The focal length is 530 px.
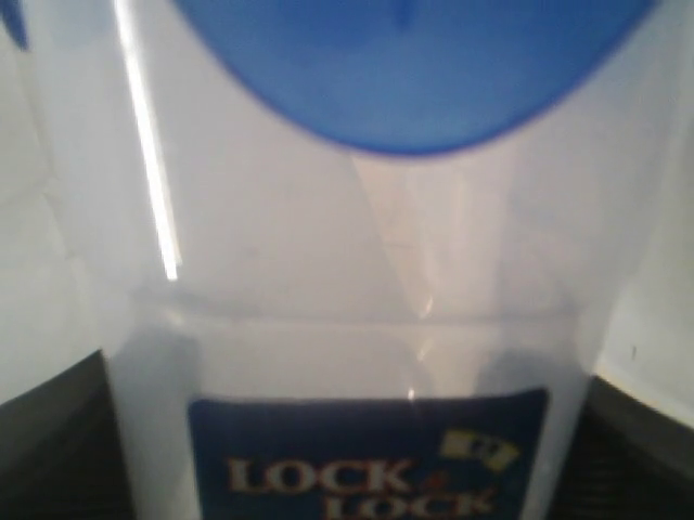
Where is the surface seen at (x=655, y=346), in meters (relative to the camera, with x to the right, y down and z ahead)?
(0.103, 0.037, 0.179)

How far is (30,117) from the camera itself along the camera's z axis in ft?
1.031

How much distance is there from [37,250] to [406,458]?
318 millimetres

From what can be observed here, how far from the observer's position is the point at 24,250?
31.5 cm

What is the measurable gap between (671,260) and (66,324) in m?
0.315

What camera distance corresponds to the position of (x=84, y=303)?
33.4 cm

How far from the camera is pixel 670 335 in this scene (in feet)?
0.564

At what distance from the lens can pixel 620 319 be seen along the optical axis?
0.628ft

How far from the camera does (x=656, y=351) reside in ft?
0.586

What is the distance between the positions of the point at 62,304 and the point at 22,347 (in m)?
0.032

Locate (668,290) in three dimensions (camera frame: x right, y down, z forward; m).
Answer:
(0.099, 0.017, 0.165)

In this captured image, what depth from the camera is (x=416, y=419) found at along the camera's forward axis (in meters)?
0.075

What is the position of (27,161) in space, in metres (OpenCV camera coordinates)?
(-0.187, -0.044, 0.317)

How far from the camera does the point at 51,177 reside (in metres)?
0.322

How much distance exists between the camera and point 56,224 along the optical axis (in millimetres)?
328
